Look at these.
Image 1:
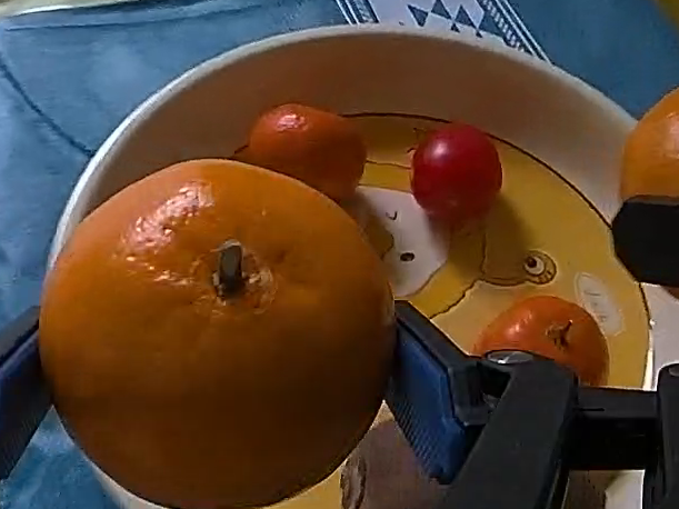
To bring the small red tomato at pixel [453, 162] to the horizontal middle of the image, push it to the left.
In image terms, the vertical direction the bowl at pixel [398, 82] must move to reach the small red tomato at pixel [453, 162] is down.
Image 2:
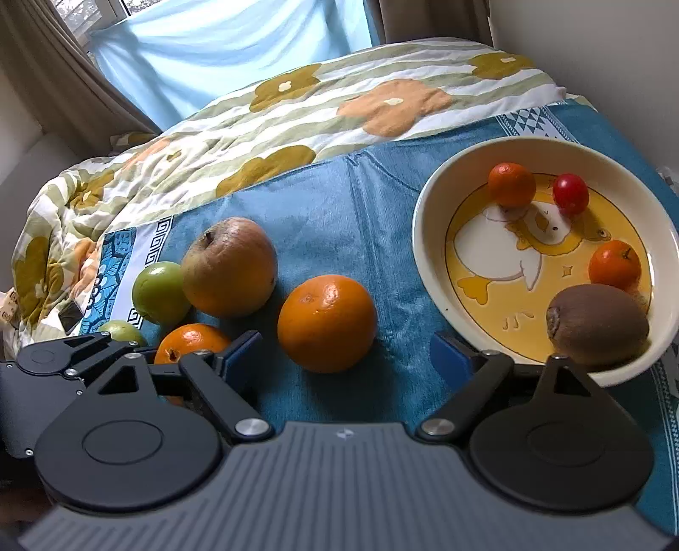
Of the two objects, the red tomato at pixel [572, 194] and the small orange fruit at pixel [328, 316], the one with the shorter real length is the red tomato.
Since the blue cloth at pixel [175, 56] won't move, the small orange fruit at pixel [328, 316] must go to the left in the image to meet it.
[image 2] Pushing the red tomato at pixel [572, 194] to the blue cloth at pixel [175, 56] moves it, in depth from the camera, farther
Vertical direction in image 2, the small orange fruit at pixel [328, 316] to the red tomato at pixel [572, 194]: up.
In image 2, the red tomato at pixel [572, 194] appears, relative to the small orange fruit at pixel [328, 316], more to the right.
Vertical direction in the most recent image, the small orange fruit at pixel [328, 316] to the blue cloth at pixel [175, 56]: up.
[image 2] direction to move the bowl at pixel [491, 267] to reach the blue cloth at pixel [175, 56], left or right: left
